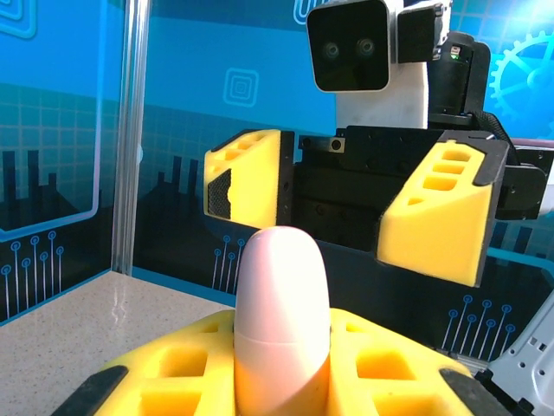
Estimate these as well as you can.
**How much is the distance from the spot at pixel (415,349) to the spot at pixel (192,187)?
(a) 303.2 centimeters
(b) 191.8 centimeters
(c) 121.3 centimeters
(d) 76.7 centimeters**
d

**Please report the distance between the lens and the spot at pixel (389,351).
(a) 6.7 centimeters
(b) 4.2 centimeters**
a

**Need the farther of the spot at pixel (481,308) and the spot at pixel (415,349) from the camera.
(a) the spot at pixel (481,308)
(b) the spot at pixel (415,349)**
a

